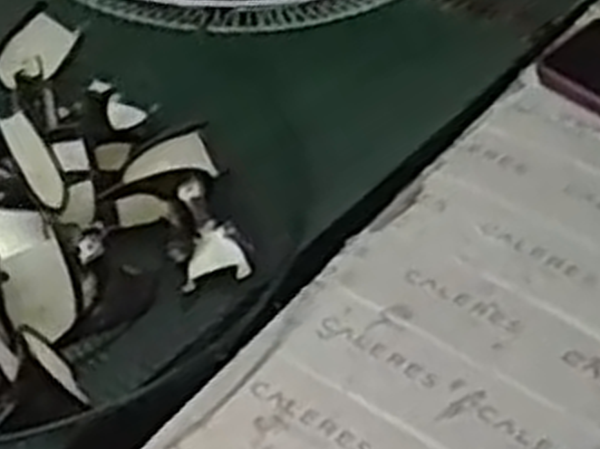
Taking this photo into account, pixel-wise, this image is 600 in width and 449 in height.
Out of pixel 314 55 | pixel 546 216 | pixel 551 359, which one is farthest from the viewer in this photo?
pixel 314 55

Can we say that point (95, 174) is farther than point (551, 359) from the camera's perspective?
Yes

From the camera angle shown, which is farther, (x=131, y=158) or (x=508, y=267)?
(x=131, y=158)

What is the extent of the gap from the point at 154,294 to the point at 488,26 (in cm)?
38.6

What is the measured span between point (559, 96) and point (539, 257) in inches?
5.57

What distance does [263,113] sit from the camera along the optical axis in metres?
0.866

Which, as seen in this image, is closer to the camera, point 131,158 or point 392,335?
point 392,335

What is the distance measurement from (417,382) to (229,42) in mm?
317

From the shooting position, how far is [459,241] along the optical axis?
0.721 metres

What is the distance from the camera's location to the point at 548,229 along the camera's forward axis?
73.2cm

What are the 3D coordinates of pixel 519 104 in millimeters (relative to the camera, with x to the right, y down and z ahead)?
(142, -79, 827)

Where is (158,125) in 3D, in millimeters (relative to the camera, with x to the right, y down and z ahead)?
(-98, -68, 859)

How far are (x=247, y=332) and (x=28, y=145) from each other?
6.94 inches

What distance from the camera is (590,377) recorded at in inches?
26.06

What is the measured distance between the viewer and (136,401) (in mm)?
640

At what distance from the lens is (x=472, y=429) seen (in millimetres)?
639

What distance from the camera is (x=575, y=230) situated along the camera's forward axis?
731 mm

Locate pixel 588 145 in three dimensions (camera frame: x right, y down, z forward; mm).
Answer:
(175, -49, 784)

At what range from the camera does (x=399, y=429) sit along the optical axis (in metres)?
0.637

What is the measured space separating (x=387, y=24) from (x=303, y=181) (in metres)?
0.191

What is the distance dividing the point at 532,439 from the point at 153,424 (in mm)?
187

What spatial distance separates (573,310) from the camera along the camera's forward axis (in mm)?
693

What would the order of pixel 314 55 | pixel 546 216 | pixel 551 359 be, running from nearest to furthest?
pixel 551 359, pixel 546 216, pixel 314 55
